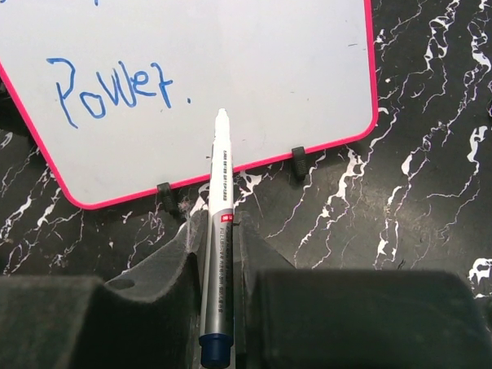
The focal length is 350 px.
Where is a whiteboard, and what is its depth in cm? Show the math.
Location: (127, 54)
Edges: (10, 93), (375, 93)
Apparent span = 375 - 10 = 365 px
Real span ≈ 35.6 cm
Distance = focal length · real span / apparent span = 350 · 35.6 / 365 = 34.1 cm
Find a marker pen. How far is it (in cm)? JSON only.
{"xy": [216, 338], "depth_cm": 9.7}
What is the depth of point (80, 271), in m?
0.384
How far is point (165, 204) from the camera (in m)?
0.382
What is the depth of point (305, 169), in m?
0.384
